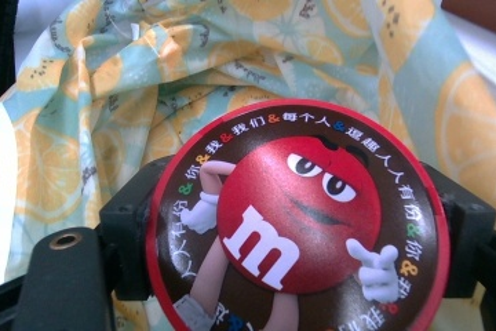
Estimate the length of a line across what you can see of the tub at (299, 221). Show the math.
Physical size ≈ 6.9 cm
Opposite edges: (150, 214), (444, 214)
Size in the image = 444 - 150 = 294 px
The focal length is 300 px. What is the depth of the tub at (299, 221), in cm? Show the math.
Distance from the camera = focal length × physical size / size in the image = 300 × 6.9 / 294 = 7.0 cm
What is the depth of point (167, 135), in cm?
21.4
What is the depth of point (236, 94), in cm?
22.8
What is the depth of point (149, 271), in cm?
6.8
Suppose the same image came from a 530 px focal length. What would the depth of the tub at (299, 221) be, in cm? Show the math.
Distance from the camera = focal length × physical size / size in the image = 530 × 6.9 / 294 = 12.4 cm
